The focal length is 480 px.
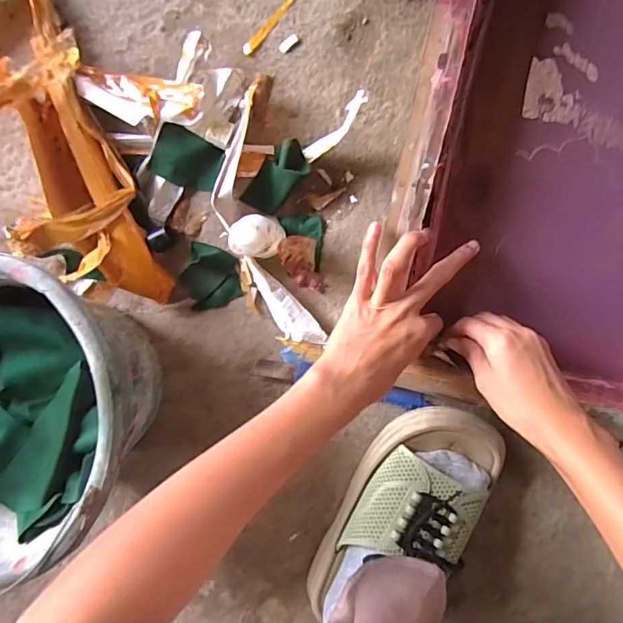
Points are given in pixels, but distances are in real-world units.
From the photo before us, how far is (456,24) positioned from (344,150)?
0.175m

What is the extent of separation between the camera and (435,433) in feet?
1.433

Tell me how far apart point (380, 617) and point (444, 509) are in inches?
6.73

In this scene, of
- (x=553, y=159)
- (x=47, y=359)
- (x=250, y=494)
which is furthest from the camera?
(x=47, y=359)

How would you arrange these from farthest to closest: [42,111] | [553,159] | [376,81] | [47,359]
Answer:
[42,111], [376,81], [47,359], [553,159]

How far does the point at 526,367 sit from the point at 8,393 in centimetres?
43.1

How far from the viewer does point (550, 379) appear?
343mm

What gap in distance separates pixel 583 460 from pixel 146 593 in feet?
0.884

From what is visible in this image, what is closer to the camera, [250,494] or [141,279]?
[250,494]

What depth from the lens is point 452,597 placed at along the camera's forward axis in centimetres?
48.1

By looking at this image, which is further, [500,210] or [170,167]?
[170,167]

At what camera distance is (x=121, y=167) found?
47.1cm

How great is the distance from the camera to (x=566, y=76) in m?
0.342

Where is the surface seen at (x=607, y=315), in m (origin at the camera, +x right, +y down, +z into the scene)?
(0.256, 0.003, 0.411)

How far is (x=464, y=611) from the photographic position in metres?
0.480

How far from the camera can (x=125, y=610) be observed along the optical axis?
25.3 centimetres

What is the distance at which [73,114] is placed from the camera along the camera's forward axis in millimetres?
475

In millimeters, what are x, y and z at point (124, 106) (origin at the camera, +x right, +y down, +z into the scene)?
(-187, -205, 466)

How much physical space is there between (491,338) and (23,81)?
485 millimetres

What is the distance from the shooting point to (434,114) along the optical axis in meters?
0.336

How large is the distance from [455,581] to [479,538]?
48mm

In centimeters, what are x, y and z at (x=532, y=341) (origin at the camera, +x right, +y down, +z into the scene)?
(16.5, 2.1, 35.8)

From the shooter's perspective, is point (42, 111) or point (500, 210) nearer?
point (500, 210)
